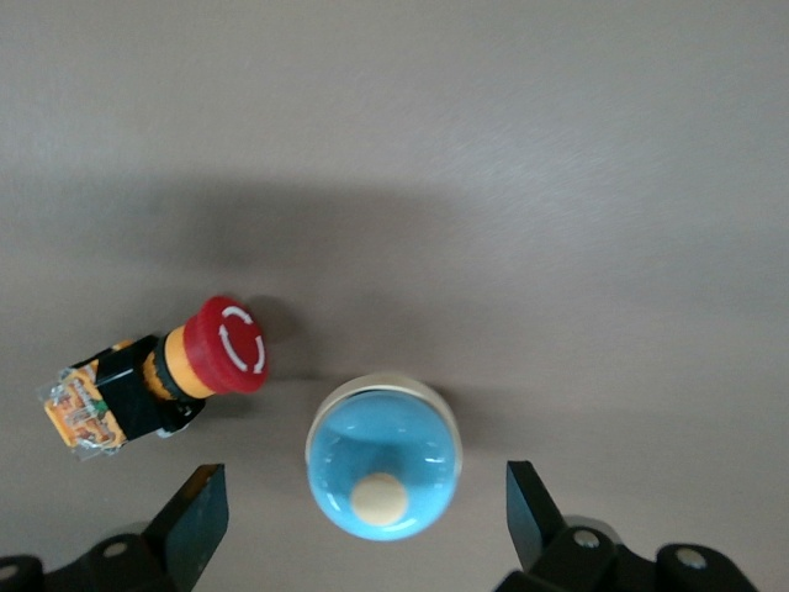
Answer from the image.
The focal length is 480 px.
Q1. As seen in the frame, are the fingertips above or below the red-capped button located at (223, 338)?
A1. below

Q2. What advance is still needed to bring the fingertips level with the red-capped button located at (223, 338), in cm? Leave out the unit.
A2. 1.3

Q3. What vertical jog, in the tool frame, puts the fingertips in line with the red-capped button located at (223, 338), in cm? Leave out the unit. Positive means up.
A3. +4.4

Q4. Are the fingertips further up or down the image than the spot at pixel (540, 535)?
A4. up

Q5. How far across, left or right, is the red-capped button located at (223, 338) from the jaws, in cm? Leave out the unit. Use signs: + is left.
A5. +5.1

